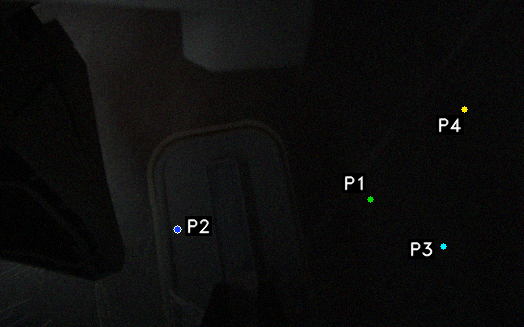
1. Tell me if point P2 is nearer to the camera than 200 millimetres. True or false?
True.
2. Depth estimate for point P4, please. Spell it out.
Two hundred five millimetres.
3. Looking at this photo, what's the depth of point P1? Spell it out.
One hundred eighty-eight millimetres.
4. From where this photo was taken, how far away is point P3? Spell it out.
One hundred ninety millimetres.
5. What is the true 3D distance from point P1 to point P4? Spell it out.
Eighty-eight millimetres.
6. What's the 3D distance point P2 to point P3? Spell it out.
One hundred fifty-four millimetres.
